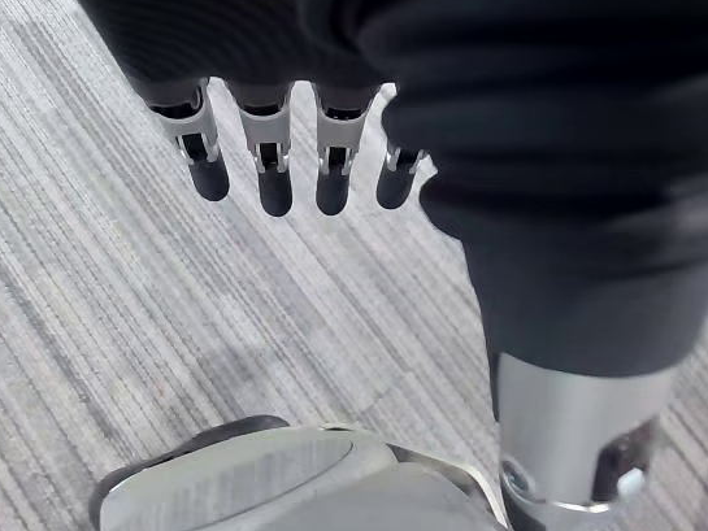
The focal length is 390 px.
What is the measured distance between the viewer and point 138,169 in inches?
16.26

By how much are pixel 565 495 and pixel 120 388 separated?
35.0 cm

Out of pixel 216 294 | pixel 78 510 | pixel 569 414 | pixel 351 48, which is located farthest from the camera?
pixel 216 294

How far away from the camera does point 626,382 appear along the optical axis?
0.07 meters

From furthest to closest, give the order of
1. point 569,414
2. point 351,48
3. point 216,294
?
point 216,294, point 569,414, point 351,48

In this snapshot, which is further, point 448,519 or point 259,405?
point 259,405

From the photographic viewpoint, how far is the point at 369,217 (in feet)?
1.62

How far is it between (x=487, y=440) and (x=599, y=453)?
0.40 meters

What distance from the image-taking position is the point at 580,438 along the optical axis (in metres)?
0.09

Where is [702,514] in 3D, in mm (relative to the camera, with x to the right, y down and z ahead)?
(464, 333, 527)

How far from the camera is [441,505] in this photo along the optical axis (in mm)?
135

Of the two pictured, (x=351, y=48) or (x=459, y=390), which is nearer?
(x=351, y=48)

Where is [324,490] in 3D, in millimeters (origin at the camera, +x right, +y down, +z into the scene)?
(-17, 123, 216)

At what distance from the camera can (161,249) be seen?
39.2 centimetres

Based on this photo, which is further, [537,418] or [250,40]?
[537,418]

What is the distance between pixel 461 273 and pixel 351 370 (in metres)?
0.20

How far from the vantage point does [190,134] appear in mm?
139

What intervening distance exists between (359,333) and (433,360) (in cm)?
9.5

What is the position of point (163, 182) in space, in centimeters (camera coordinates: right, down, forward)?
(-20.4, -8.9, 41.7)

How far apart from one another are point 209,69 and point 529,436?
0.10 metres

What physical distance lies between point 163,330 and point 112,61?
1.053 ft

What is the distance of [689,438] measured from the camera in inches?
22.23

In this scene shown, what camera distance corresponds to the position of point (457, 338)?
1.568 ft
